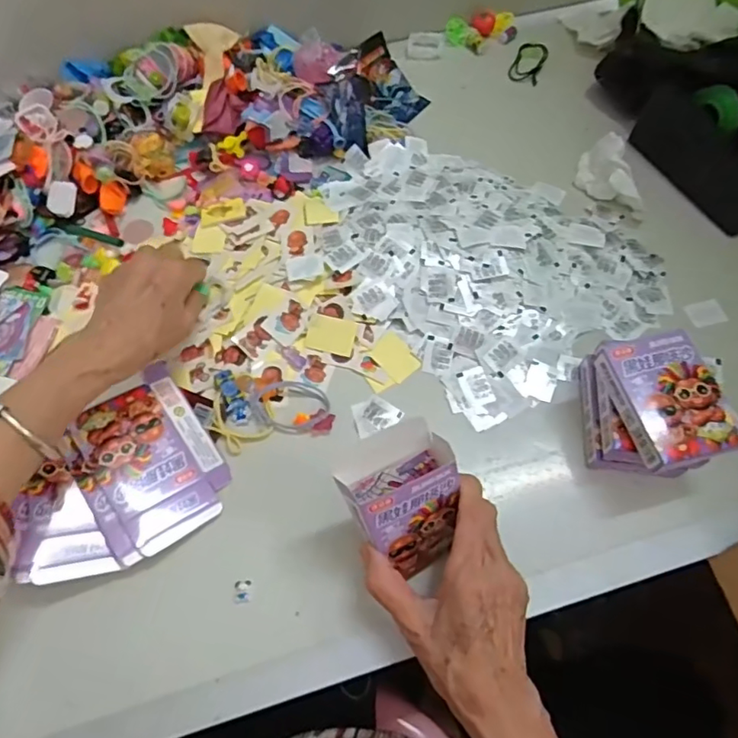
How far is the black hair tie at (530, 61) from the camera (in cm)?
63.7
